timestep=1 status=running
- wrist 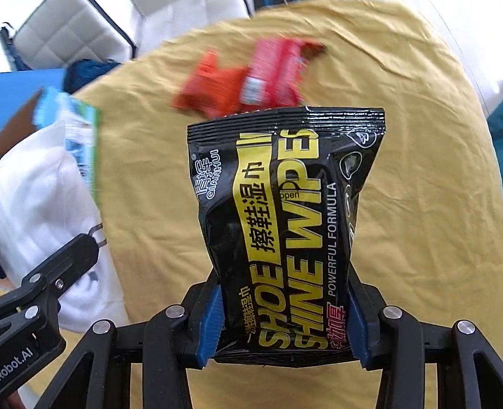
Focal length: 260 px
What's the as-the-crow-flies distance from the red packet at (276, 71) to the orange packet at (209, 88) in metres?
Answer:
0.071 m
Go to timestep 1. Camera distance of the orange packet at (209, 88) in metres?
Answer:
0.246 m
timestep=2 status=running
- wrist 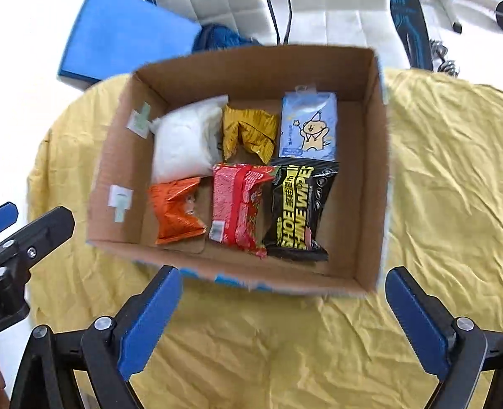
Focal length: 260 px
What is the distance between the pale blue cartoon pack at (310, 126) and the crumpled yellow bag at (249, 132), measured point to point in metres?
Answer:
0.072 m
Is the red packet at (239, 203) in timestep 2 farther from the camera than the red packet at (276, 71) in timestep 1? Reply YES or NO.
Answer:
YES
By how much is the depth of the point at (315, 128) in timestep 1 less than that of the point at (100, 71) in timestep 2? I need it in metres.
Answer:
0.425 m
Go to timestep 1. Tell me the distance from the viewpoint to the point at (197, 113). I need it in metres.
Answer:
0.278 m
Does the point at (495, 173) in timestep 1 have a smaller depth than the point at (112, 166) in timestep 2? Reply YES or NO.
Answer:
YES
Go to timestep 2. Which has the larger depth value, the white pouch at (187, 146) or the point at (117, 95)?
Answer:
The point at (117, 95)
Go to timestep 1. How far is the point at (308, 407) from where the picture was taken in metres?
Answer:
0.219 m
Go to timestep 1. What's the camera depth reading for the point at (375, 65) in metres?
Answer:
0.227 m
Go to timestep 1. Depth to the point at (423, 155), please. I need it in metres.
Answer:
0.208 m
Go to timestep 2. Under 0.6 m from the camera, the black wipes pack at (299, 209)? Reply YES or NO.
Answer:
YES
